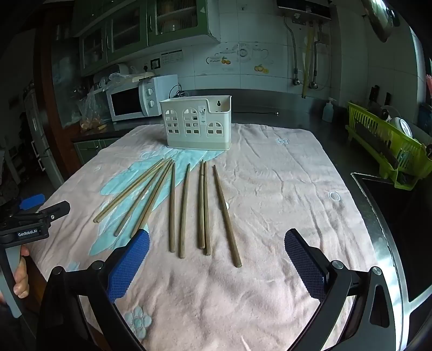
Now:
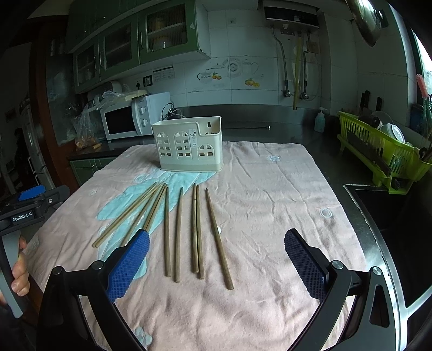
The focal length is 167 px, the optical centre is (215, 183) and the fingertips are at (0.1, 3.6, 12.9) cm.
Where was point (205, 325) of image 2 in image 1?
[210, 305]
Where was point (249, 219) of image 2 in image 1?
[257, 196]
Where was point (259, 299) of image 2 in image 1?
[268, 278]
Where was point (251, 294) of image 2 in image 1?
[259, 273]
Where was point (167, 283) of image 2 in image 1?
[171, 259]
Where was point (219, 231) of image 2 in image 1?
[227, 207]
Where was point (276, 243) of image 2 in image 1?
[286, 221]
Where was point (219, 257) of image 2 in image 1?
[227, 233]
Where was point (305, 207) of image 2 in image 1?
[314, 188]
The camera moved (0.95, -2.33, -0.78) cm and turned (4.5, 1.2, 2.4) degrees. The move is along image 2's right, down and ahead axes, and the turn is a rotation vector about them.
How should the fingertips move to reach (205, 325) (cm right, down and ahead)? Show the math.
Same point in image 1: (210, 305)
Lens distortion: too large to triangulate
Estimated depth: about 14.8 cm
Right of the camera: about -1.2 cm
Down from the camera: about 17.3 cm
Offset = (right, down, depth) - fingertips = (-1.2, 17.3, 14.8) - (0.1, 3.6, 12.9) = (-1.3, 13.7, 1.9) cm
Between the fingers? no
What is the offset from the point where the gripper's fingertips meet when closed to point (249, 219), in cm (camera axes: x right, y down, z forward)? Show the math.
Same point in image 1: (257, 196)
Lens distortion: small
Corrected for the turn = (257, 196) rotated by (-4.5, -1.2, -2.4) degrees = (254, 207)
Disparity in y = 207 - 219 = -12 px
Pixels from centre = 207 - 183 = 24 px
Depth = (focal length * move down - pixels from centre * move ahead) / disparity = (167 * (-2.33) - 24 * (-0.78)) / (-12) = (-389.11 - (-18.72)) / (-12) = -370.39 / (-12) = 30.9 cm
Right of the camera: about 6.4 cm
Down from the camera: about 6.8 cm
Offset = (right, down, depth) - fingertips = (6.4, 6.8, 30.9) - (0.1, 3.6, 12.9) = (6.3, 3.2, 18.0) cm
Between the fingers? no
